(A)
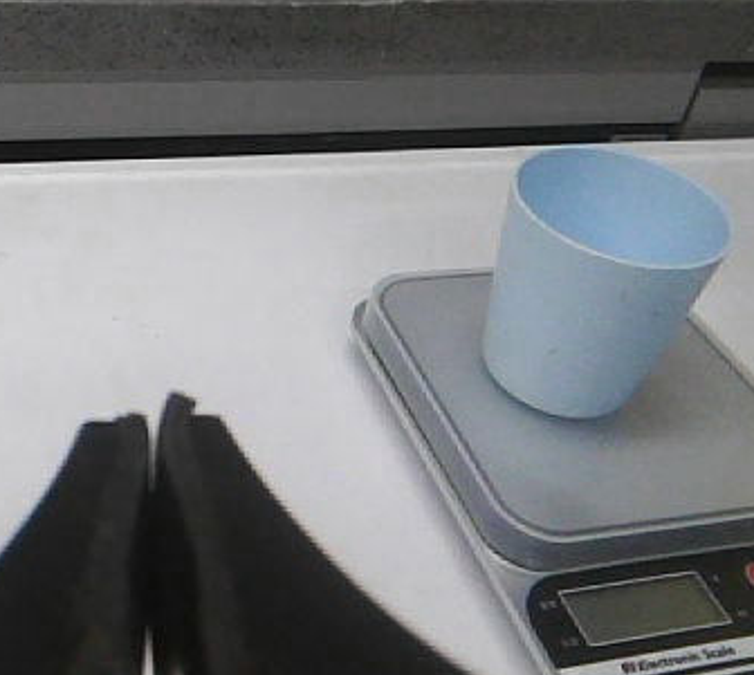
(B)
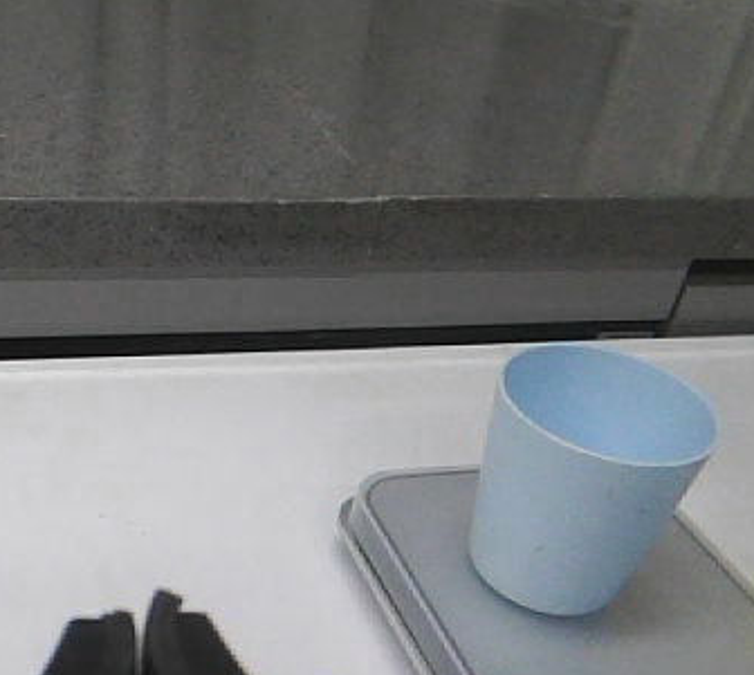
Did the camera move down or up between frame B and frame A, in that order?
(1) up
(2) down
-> (2) down
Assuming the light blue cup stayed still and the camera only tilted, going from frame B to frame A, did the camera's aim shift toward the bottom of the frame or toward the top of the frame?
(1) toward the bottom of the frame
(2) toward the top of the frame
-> (1) toward the bottom of the frame
